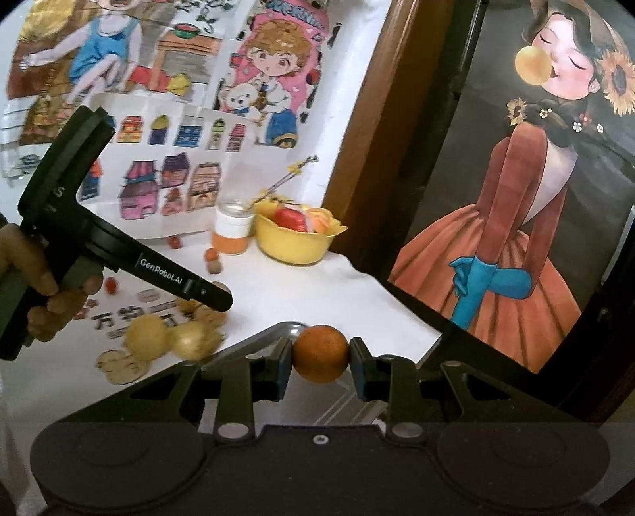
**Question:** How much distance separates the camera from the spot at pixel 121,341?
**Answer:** 32.9 centimeters

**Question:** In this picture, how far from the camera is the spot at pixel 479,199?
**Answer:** 72.9 centimeters

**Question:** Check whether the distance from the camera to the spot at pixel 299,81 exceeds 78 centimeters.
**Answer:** no

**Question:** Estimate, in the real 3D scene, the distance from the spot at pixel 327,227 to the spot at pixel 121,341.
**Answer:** 50.9 centimeters

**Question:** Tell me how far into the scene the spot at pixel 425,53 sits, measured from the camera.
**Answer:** 61.8 centimeters

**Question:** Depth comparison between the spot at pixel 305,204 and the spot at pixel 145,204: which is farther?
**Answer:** the spot at pixel 305,204

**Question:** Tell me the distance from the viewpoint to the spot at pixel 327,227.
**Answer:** 69.9 centimeters

